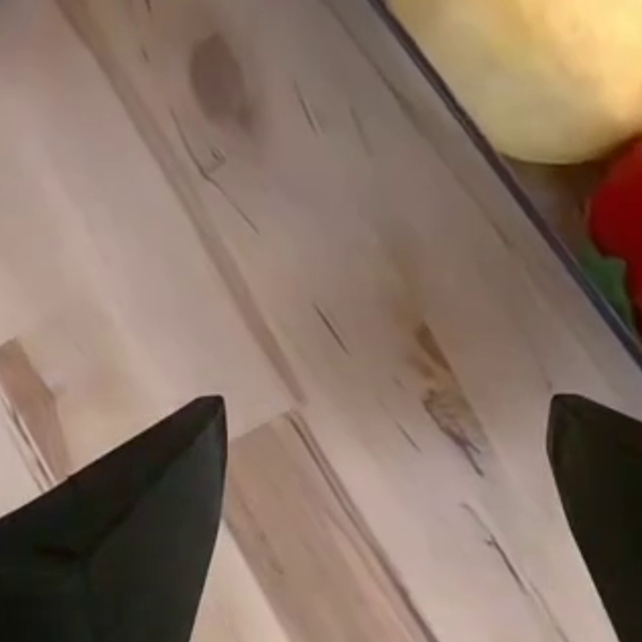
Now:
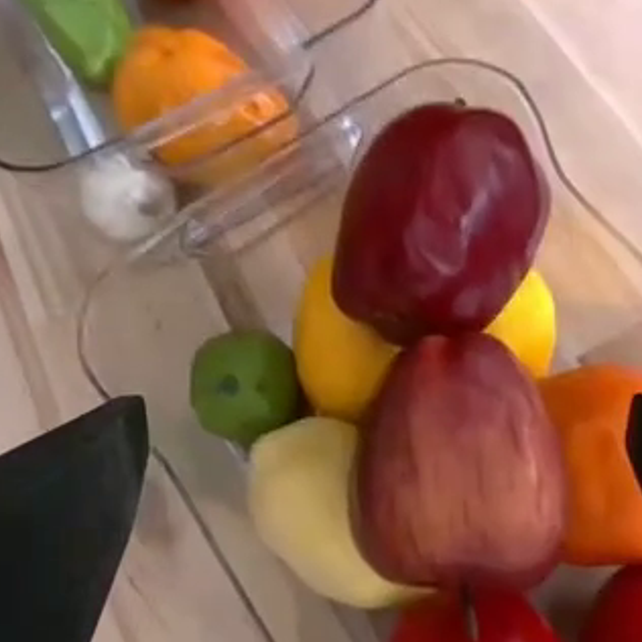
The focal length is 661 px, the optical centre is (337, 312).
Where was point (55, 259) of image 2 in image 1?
out of view
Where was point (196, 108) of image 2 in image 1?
out of view
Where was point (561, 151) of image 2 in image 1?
out of view
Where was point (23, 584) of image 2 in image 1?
on the gripper
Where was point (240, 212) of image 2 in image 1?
out of view
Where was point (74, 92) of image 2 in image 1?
out of view
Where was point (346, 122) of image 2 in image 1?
out of view
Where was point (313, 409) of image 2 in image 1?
out of view
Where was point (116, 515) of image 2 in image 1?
on the gripper
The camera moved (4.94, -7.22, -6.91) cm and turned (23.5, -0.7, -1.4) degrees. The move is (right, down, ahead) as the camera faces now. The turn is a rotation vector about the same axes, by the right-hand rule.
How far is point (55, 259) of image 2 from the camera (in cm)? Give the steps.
Match in image 1: out of view, so can't triangulate
Estimated depth: about 33.6 cm
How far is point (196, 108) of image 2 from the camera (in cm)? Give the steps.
Match in image 1: out of view, so can't triangulate
Estimated depth: about 28.9 cm
